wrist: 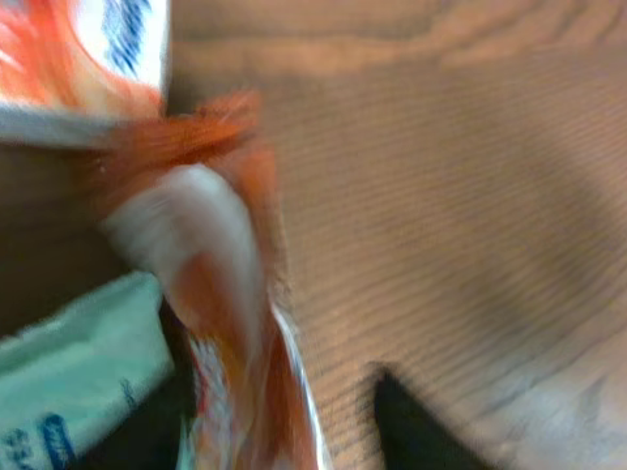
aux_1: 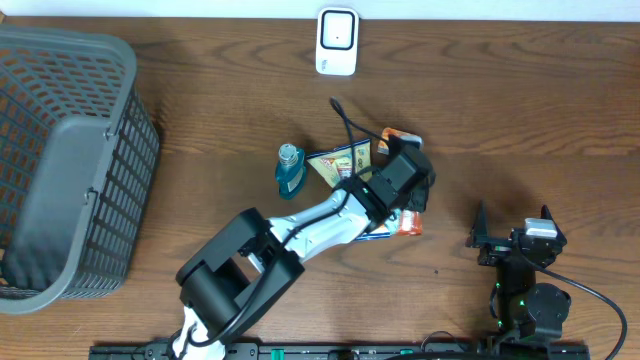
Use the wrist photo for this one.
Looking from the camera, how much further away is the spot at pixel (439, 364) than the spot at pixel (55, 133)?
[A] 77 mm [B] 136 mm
[A]
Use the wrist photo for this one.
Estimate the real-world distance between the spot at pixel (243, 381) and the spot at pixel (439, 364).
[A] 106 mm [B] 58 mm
[A]
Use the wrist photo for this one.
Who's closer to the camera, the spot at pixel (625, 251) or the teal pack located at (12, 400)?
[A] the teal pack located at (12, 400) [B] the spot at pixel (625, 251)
[A]
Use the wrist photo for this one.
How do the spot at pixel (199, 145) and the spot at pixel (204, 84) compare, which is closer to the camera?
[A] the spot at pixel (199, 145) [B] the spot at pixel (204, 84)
[A]
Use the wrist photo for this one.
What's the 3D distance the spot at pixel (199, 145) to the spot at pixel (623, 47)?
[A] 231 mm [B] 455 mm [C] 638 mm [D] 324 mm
[D]
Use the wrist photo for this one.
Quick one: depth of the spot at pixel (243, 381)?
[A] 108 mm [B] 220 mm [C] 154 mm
[A]
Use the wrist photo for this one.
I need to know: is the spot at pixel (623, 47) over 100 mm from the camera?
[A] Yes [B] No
[A]
